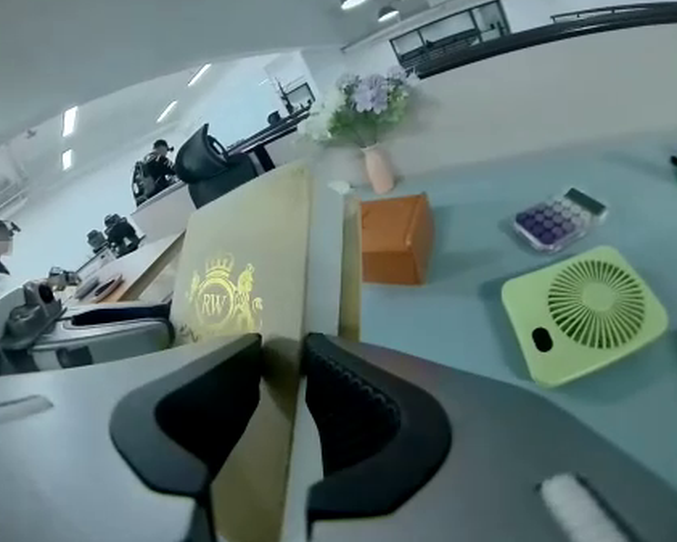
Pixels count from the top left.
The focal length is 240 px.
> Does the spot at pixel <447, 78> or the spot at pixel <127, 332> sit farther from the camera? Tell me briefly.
The spot at pixel <447, 78> is the more distant one.
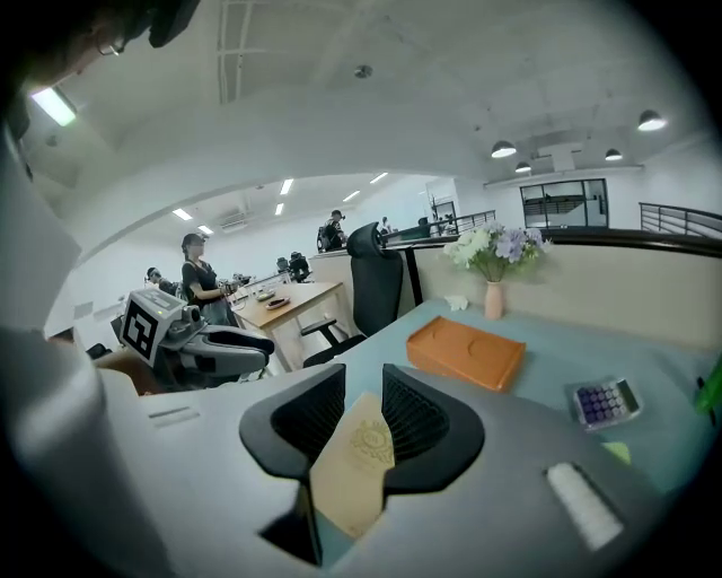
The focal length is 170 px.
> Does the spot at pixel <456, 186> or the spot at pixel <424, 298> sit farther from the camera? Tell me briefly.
The spot at pixel <456, 186> is the more distant one.
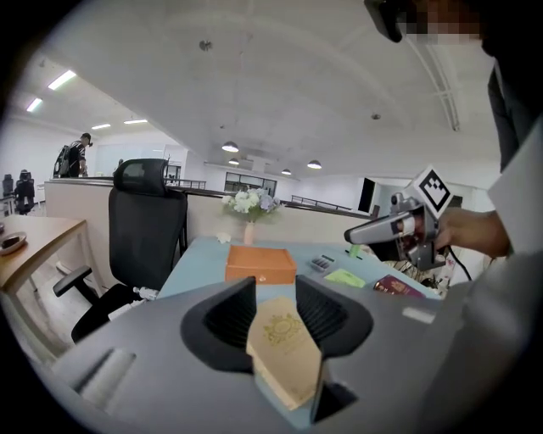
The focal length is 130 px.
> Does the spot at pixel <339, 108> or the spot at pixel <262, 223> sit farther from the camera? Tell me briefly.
The spot at pixel <339, 108> is the more distant one.
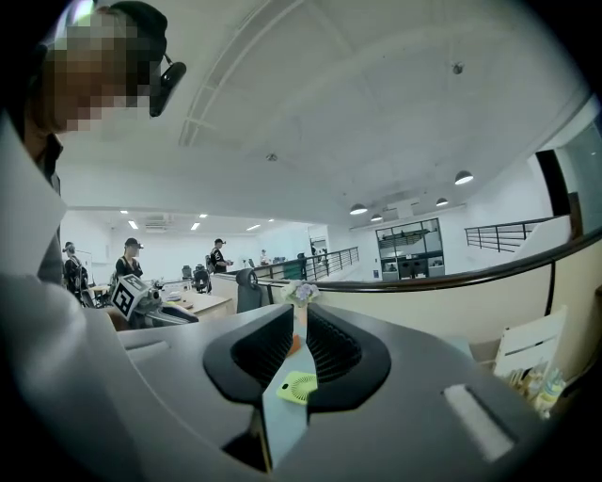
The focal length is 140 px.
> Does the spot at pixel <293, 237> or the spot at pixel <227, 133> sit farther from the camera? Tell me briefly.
The spot at pixel <293, 237> is the more distant one.
